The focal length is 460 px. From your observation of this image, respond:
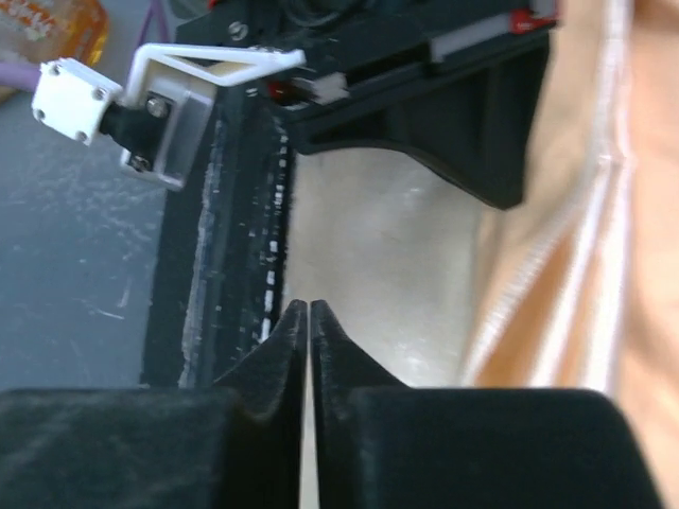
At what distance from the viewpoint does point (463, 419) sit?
0.033 metres

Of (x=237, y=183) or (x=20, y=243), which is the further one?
(x=20, y=243)

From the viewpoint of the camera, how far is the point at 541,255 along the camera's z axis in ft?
0.634

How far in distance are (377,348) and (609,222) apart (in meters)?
0.127

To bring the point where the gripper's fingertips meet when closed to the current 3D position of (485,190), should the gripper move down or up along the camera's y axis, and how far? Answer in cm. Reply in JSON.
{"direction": "up", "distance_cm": 4.6}

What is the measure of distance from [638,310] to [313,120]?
147 millimetres

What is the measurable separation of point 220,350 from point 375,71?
8.56 inches

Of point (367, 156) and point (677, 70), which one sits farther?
point (367, 156)

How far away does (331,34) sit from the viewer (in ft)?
0.444

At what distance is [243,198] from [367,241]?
102 millimetres

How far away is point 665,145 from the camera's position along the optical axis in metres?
0.196

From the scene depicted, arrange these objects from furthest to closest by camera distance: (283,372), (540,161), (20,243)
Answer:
1. (20,243)
2. (540,161)
3. (283,372)

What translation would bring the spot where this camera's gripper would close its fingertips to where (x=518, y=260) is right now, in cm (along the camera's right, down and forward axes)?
(8.8, -1.5, 5.7)

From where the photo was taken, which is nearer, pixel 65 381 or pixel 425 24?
pixel 425 24

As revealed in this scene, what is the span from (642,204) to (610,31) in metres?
0.077

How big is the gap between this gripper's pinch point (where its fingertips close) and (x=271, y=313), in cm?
14.8

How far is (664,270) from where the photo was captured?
0.185 m

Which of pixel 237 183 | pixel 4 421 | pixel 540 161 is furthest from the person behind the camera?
pixel 237 183

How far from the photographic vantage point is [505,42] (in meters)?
0.152

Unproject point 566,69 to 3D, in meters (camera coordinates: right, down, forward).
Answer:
(0.103, -0.084, 0.215)

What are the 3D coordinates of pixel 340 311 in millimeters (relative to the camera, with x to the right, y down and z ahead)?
(0, 33, 271)

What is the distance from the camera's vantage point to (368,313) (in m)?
0.262

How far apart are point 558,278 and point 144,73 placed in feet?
0.563

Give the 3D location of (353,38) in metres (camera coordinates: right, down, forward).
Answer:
(0.004, -0.063, 0.136)

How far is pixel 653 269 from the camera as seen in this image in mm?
187

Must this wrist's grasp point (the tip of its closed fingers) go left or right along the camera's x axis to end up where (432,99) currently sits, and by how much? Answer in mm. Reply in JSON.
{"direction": "right", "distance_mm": 44}

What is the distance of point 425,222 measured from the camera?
0.839 ft
